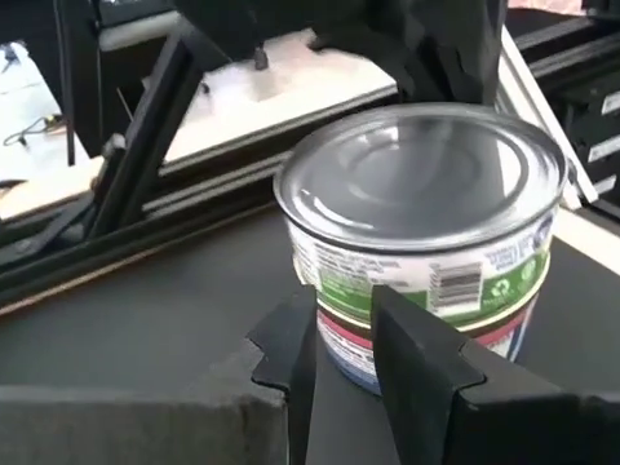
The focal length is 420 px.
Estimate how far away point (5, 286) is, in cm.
23.0
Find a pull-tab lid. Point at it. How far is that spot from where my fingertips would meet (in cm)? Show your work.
Where the fingertips would meet: at (343, 309), depth ≈ 11.0 cm
Pull-tab lid: at (420, 178), depth ≈ 11.4 cm
Ahead = object depth - fingertip depth = 11.4 - 11.0 = 0.4 cm
Right of the fingertips ≈ 2.2 cm
Down from the fingertips ≈ -3.5 cm
Distance = √(ahead² + right² + down²) = √(0.4² + 2.2² + (-3.5)²) = 4.2 cm
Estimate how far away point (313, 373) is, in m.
0.089
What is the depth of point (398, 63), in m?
0.150
